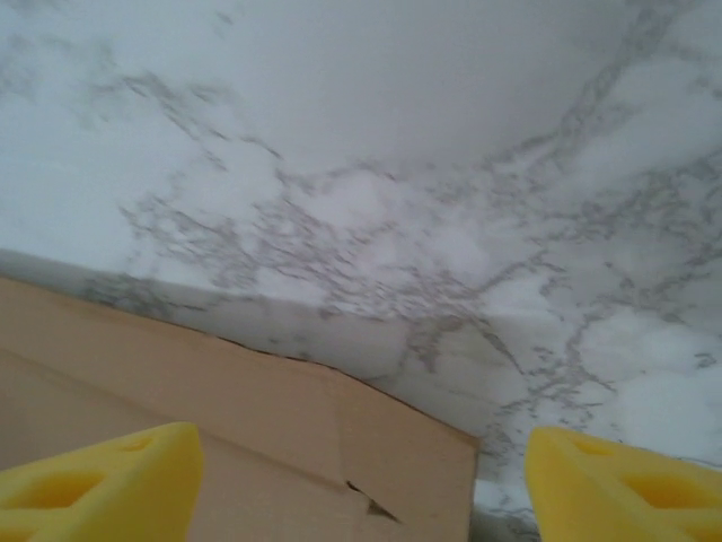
**Question:** From where this photo was taken, how far away is pixel (163, 272)? Tell me briefly.
**Answer:** Somewhere near 196 mm.

**Question:** For this image, is the camera closer to pixel (172, 88) or not, when compared with pixel (487, 398)?
**Answer:** nope

**Question:** Now determine: pixel (59, 183) or pixel (282, 185), which is farther from the camera? Tell me briefly.
**Answer:** It would be pixel (59, 183).

**Question:** distance from camera to pixel (382, 305)? Tell me briefly.
**Answer:** Its depth is about 147 mm.

**Question:** If I drew a straight line from pixel (467, 274) to pixel (163, 272), how long would it be? Tell me briefly.
**Answer:** Estimated: 135 mm.

